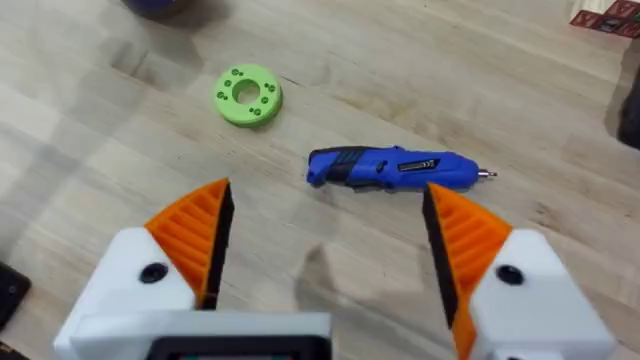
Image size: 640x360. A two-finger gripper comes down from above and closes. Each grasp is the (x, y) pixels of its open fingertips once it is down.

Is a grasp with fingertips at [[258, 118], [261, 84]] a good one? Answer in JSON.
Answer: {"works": false, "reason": "too_narrow"}

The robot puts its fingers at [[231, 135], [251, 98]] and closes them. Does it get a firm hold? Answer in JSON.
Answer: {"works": true}

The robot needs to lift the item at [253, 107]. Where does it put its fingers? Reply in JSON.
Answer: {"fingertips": [[232, 129], [285, 90]]}

